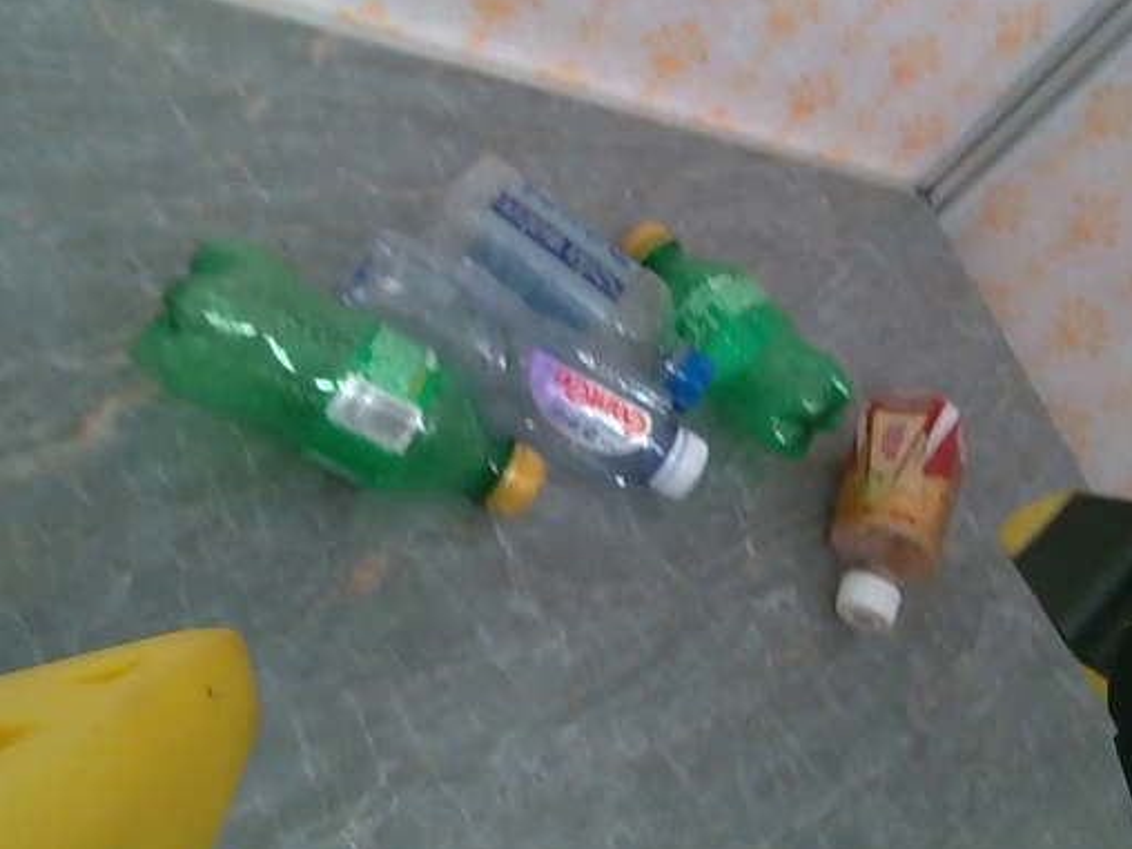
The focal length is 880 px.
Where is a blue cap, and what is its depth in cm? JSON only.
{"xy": [687, 373], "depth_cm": 44.6}
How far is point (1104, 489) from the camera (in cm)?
73.1
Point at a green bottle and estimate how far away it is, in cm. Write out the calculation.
Location: (246, 344)
Opposite edges: (165, 295), (539, 483)
Size in the image = √((539 - 165)² + (483 - 295)²) = 419 px
True size ≈ 15.7 cm
Distance from the camera = focal length × true size / size in the image = 880 × 15.7 / 419 = 33.0 cm
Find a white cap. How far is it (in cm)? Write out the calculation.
Location: (865, 602)
Opposite edges: (839, 593), (897, 609)
Size in the image = √((897 - 839)² + (609 - 593)²) = 60 px
True size ≈ 3.0 cm
Distance from the camera = focal length × true size / size in the image = 880 × 3.0 / 60 = 44.0 cm
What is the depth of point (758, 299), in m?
0.481
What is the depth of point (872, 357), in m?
0.620
